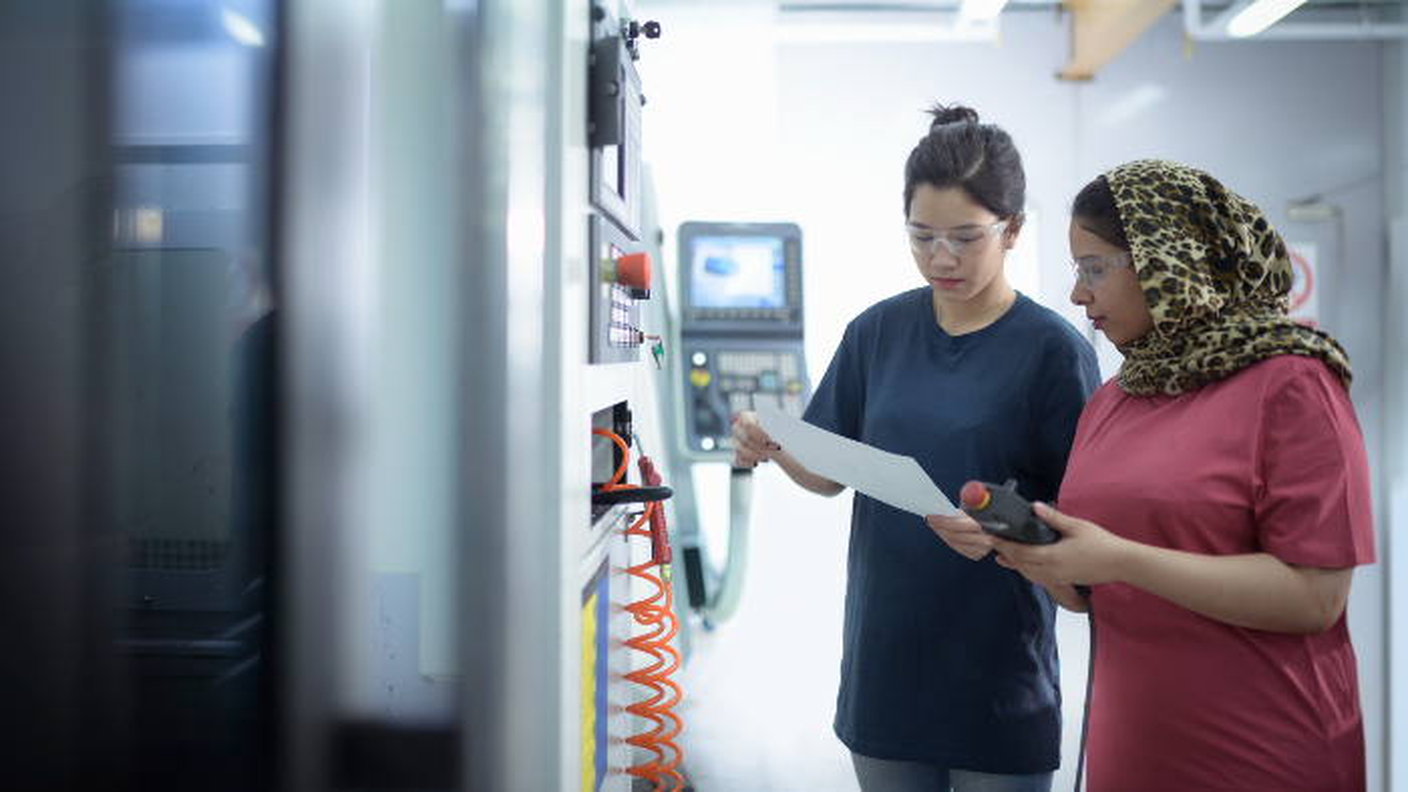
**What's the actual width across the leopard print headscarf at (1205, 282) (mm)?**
274 mm

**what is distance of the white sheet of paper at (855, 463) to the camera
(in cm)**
115.4 cm

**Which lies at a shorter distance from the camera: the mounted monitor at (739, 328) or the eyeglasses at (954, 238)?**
The eyeglasses

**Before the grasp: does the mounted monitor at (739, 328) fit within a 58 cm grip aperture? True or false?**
True

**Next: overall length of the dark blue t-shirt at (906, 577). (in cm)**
68.2 cm

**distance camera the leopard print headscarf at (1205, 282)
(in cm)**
111.4 cm

